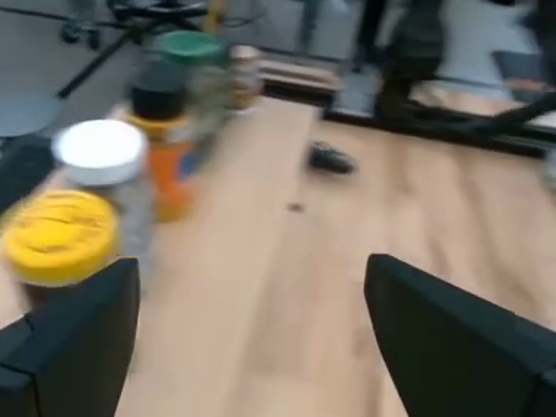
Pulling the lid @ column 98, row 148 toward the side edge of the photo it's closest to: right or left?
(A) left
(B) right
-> A
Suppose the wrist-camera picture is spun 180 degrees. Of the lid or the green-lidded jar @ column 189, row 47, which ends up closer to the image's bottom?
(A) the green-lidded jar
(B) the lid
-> A
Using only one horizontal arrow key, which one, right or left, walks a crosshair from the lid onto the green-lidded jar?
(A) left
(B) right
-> B
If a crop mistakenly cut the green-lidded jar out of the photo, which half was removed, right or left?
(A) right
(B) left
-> B
